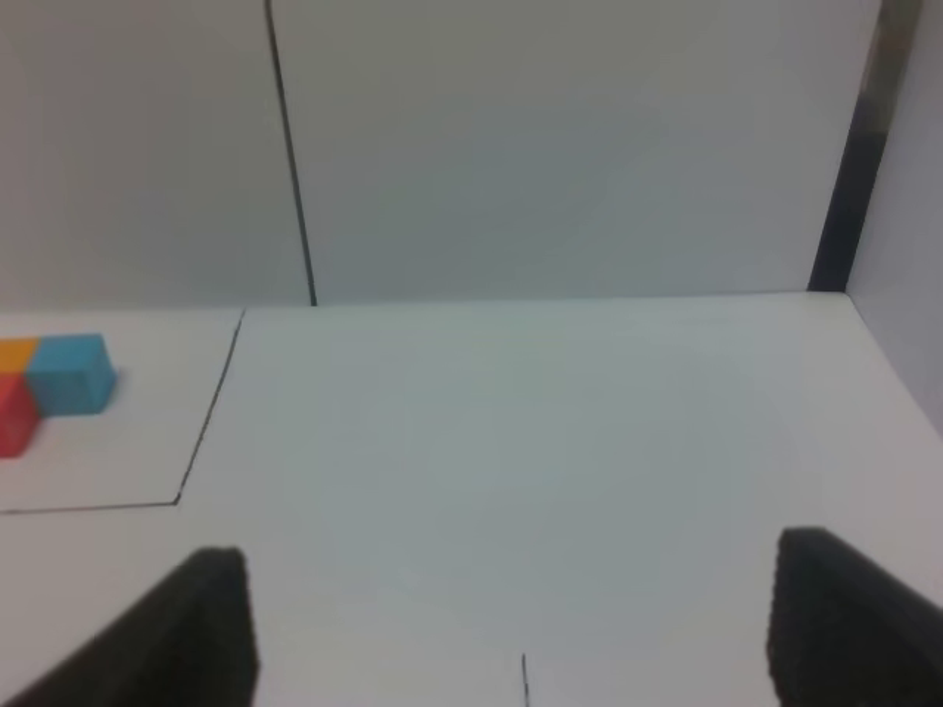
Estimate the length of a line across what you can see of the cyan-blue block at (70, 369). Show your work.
True span ≈ 5.3 cm
Edge pixels: (69, 336), (72, 414)
Span in the image = √((72 − 69)² + (414 − 336)²) = 78 px
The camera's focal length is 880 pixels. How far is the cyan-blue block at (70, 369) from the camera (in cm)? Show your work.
Distance from the camera = focal length × true span / span in the image = 880 × 5.3 / 78 = 59.8 cm
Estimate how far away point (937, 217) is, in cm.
57.4
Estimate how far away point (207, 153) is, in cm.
63.6
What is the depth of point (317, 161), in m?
0.642
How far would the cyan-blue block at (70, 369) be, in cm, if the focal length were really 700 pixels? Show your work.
Distance from the camera = focal length × true span / span in the image = 700 × 5.3 / 78 = 47.6 cm
